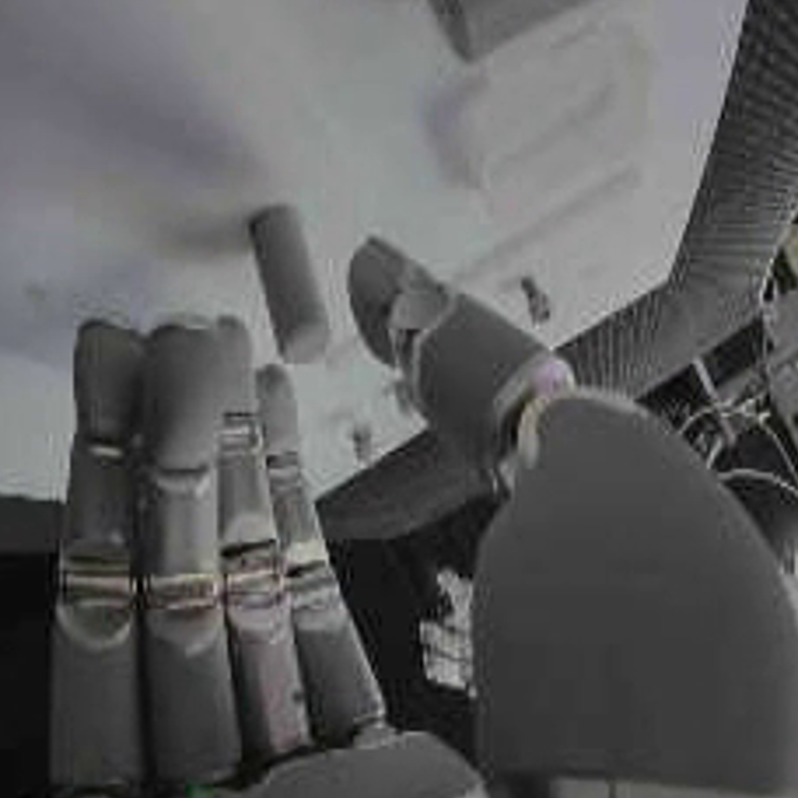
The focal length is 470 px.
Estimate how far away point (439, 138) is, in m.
0.147
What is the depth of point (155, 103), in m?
0.093
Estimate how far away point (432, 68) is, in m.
0.122
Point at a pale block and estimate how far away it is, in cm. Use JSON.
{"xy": [551, 103], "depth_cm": 14.8}
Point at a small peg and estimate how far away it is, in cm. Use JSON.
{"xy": [288, 274], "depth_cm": 12.4}
